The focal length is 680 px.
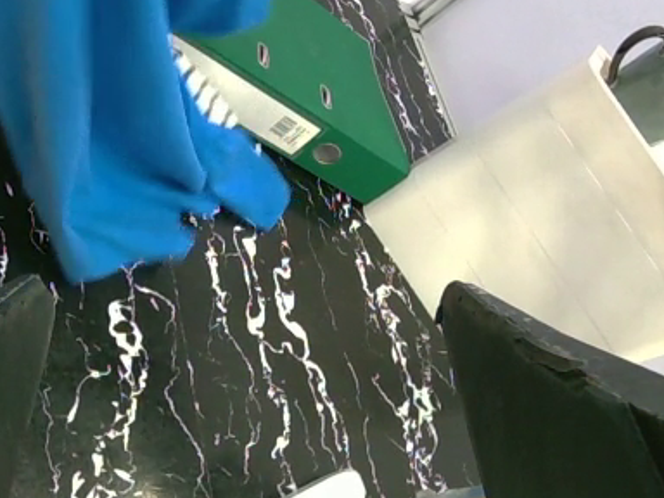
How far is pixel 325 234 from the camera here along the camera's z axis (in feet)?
2.299

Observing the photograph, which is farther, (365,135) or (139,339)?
(365,135)

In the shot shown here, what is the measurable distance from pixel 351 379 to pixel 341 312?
0.217ft

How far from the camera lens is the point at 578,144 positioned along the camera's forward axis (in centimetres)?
60.9

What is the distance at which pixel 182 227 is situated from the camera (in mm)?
568

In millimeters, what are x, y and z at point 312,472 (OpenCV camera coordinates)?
(-18, 184, 568)

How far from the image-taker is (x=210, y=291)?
56.8cm

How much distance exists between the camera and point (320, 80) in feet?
2.269

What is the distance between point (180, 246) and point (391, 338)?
263 mm

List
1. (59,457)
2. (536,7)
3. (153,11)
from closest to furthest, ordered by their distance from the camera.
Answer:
(153,11) < (59,457) < (536,7)

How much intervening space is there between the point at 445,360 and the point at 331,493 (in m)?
0.253

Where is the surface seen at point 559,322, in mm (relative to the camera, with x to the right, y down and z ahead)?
(219, 70, 689)

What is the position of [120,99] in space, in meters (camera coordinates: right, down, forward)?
(-0.130, -0.092, 0.397)

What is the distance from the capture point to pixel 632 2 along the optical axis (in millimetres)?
908

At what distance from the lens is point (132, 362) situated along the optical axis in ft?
1.614

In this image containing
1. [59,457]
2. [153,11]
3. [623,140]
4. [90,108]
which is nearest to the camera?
[153,11]

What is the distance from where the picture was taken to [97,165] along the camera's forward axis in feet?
1.470

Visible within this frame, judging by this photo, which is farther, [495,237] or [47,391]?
[495,237]

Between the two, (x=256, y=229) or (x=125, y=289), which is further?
(x=256, y=229)

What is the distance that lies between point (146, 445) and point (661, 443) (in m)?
0.446

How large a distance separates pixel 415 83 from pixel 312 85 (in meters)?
0.342

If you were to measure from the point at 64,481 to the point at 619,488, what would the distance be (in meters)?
0.415

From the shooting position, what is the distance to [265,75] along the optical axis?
622 millimetres
